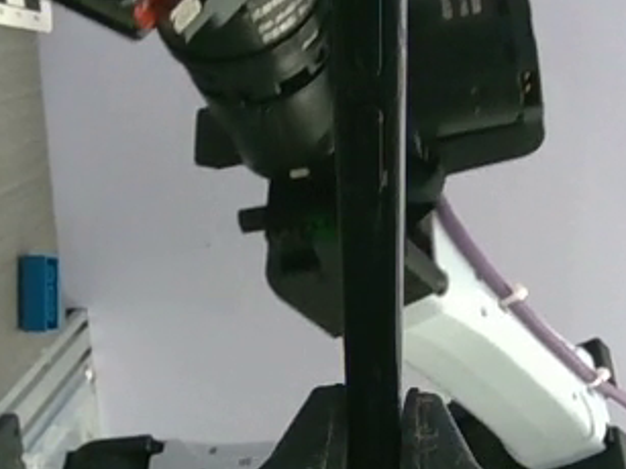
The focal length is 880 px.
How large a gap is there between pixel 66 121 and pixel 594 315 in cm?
55.0

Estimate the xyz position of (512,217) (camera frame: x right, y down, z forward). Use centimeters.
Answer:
(19.7, -1.7, 85.7)

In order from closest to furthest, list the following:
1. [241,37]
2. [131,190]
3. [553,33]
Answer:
[241,37]
[553,33]
[131,190]

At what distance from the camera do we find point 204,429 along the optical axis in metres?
0.94

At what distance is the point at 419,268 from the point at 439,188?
0.03 m

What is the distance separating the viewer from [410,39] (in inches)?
11.50

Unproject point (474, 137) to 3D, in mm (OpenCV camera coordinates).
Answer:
(59, -35, 319)

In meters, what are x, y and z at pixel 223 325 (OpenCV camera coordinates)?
(-0.090, 0.094, 0.908)

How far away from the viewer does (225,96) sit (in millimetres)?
300

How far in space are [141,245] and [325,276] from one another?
57.5 centimetres

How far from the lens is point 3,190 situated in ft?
2.37

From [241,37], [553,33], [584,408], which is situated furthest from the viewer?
[553,33]

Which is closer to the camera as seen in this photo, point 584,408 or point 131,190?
point 584,408

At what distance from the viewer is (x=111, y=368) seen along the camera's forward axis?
930 millimetres

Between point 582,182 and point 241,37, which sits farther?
point 582,182

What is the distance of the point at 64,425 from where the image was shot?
32.90 inches

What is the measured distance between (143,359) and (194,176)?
0.672 ft

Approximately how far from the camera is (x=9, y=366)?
2.380 ft

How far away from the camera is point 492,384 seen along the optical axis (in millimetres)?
429

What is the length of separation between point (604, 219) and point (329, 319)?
572 mm

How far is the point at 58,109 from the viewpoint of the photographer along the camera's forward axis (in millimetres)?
847

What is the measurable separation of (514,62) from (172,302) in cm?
66.3
